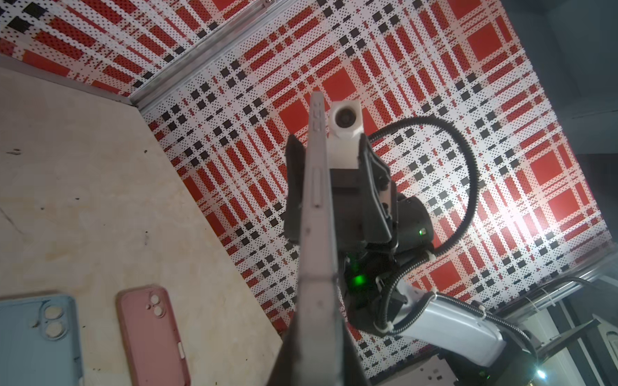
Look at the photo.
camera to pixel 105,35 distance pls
About 46.5 cm
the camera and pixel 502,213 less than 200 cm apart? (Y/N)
Y
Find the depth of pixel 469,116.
About 60.9 cm
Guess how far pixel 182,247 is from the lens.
About 48.8 cm
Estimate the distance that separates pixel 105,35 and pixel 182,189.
About 31.6 cm
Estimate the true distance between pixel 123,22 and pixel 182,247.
About 42.6 cm
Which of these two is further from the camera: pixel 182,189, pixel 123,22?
Pixel 182,189
